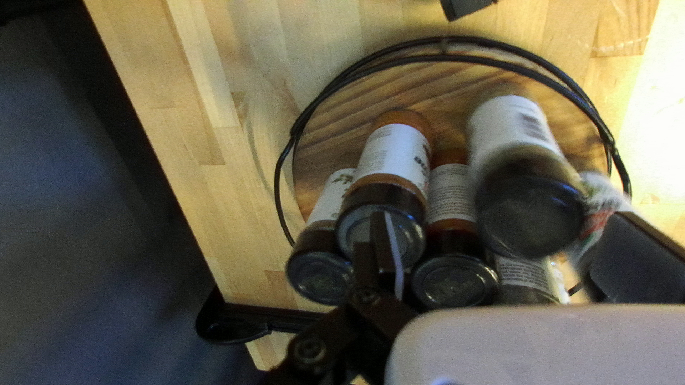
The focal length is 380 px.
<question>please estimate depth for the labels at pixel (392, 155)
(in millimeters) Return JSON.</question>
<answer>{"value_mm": 208}</answer>
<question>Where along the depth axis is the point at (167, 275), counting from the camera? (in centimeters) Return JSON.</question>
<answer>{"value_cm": 57.4}</answer>
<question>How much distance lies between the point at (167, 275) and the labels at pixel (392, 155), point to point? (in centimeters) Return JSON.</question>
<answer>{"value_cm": 49.1}</answer>
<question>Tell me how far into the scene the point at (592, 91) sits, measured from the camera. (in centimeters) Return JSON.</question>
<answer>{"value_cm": 24.2}</answer>
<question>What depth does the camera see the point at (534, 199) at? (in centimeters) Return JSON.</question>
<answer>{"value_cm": 15.7}</answer>
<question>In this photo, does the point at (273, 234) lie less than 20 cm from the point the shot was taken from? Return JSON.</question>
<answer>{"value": false}</answer>
